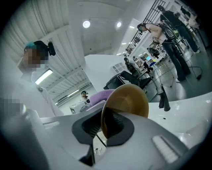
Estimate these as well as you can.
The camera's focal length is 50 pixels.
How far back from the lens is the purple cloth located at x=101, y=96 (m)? 0.141
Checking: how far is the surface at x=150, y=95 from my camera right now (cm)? 104.8
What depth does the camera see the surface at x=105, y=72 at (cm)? 289.7
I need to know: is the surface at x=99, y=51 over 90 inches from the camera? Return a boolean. True
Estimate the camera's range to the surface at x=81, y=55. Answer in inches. 65.2
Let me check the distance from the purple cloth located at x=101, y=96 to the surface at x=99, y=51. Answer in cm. 702.9
